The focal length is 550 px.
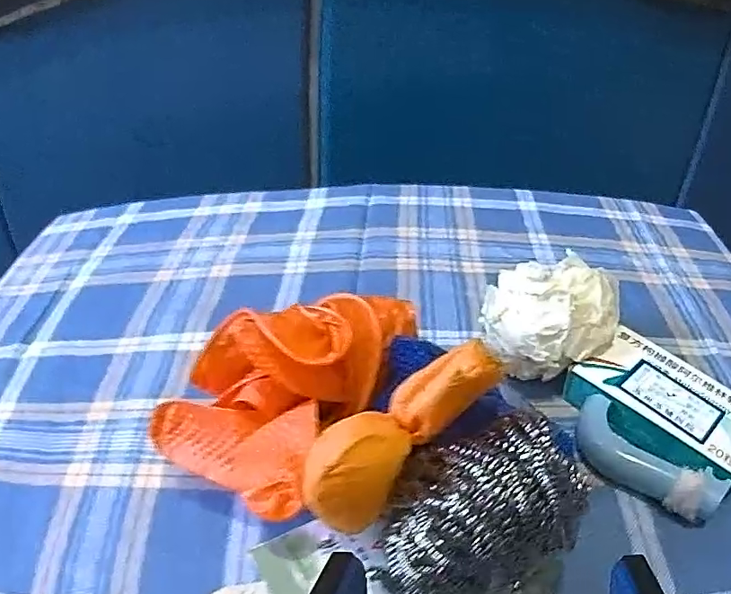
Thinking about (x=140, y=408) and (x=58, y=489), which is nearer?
(x=58, y=489)

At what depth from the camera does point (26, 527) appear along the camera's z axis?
0.194 m

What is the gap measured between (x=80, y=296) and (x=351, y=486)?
277mm

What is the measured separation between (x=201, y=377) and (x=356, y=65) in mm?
423

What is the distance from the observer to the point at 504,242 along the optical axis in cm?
35.1

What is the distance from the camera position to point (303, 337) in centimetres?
17.1

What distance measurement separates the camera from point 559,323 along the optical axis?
0.220 meters

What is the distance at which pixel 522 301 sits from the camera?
22.7 centimetres

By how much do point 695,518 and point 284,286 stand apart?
0.242 meters

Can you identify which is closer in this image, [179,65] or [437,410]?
[437,410]

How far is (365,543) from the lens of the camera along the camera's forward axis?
0.470 ft

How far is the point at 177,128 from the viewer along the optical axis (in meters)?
0.543

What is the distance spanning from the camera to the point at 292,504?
0.144 meters

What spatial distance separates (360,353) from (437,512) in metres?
0.067

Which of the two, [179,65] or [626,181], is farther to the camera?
[626,181]

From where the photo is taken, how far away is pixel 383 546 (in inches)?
5.22

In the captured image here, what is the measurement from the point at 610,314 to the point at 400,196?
0.683 feet

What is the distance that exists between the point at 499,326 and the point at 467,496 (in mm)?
119

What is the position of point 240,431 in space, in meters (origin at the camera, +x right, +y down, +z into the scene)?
(-0.043, 0.043, 0.179)

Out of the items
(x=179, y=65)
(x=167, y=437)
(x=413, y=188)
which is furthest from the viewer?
(x=179, y=65)

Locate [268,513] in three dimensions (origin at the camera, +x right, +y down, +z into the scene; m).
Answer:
(-0.029, 0.057, 0.143)

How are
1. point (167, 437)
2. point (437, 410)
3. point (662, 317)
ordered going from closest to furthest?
point (437, 410)
point (167, 437)
point (662, 317)

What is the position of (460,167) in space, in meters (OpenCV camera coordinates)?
(0.100, -0.147, 0.606)
